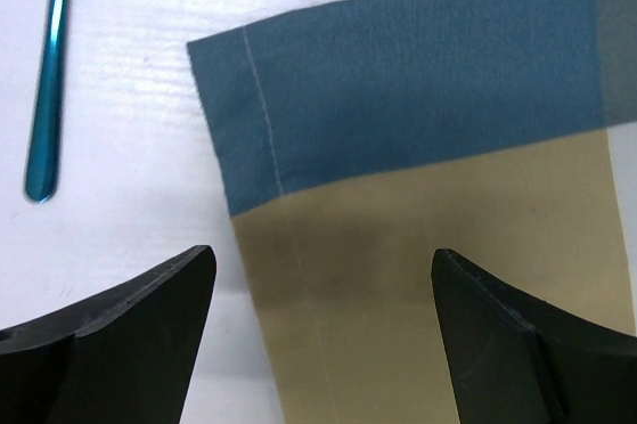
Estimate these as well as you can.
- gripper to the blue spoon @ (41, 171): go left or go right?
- left
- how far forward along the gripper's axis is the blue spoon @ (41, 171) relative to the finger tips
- 3.5 cm
